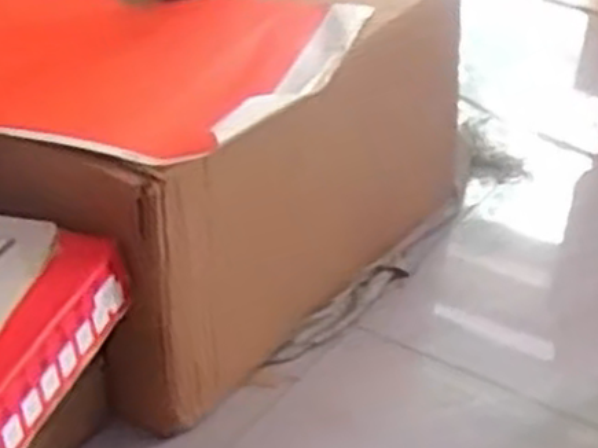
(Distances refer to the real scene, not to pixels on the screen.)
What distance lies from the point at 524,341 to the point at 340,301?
0.249 m

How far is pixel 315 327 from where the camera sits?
4.420 ft

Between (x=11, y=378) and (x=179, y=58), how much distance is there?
1.773 feet

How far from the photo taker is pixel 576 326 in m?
1.394

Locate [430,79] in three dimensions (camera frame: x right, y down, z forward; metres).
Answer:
(0.199, -0.219, 1.562)

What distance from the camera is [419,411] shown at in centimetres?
125.8

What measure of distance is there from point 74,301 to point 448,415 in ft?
1.637

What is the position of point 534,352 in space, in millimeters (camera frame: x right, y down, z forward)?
(307, 168, 1344)

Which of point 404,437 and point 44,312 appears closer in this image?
point 44,312

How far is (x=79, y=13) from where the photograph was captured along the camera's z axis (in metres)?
1.369

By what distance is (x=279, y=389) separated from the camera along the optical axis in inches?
50.17

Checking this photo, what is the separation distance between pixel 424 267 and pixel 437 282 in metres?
0.047

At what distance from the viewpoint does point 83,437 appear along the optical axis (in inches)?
46.31

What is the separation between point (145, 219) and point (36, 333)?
172mm

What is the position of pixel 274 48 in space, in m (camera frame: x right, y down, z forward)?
(-0.030, -0.216, 1.287)

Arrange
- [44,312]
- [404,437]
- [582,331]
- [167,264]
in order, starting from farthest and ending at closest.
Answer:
[582,331], [404,437], [167,264], [44,312]

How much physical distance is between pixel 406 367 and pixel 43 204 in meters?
0.501

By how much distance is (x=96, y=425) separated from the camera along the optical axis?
3.898ft

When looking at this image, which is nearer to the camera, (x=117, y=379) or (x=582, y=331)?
(x=117, y=379)

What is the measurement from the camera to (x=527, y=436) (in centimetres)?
122.7

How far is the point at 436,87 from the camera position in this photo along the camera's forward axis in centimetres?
157.3

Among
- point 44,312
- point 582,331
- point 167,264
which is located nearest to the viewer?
point 44,312

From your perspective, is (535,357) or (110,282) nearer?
(110,282)
